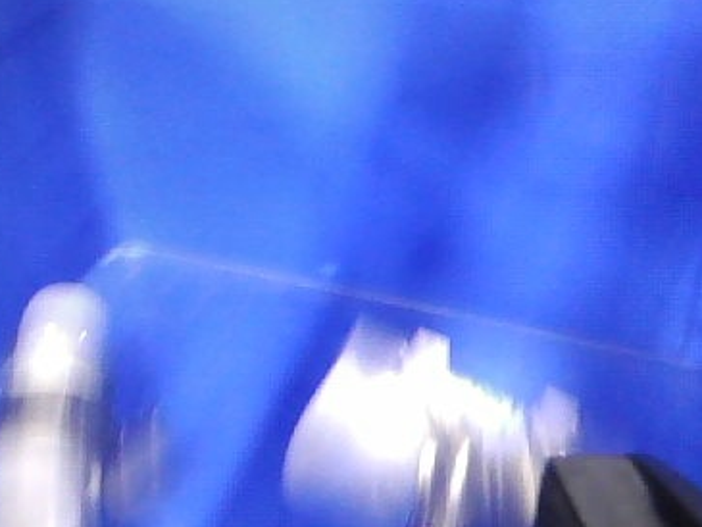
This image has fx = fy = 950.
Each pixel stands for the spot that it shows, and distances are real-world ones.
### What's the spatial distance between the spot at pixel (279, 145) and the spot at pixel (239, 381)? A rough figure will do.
about 10 cm

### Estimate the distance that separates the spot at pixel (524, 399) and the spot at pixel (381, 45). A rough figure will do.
about 15 cm

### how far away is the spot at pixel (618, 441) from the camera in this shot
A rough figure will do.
about 37 cm

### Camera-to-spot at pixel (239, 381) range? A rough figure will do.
about 39 cm

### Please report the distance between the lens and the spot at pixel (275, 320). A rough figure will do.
about 42 cm

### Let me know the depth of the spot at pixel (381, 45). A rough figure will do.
about 36 cm

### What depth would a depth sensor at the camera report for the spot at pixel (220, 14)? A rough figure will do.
about 37 cm

